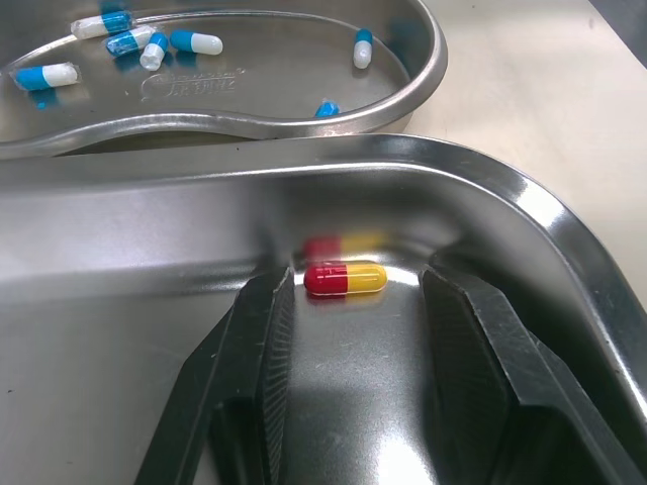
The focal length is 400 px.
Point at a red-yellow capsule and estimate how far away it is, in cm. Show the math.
Pixel: (327, 278)
Opposite edges: (304, 280), (386, 276)
Size in pixels = √((386 − 304)² + (280 − 276)²) = 82 px
Actual size ≈ 2.1 cm
Depth = focal length × actual size ÷ size in pixels = 400 × 2.1 ÷ 82 = 10.2 cm
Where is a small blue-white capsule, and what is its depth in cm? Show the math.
Pixel: (185, 40)
Opposite edges: (170, 38), (223, 47)
Size in pixels = √((223 − 170)² + (47 − 38)²) = 54 px
Actual size ≈ 2.3 cm
Depth = focal length × actual size ÷ size in pixels = 400 × 2.3 ÷ 54 = 17.0 cm
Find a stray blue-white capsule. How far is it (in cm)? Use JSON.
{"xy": [156, 50], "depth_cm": 15.8}
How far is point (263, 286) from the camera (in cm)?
8.7
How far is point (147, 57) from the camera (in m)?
0.157
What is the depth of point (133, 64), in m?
0.165
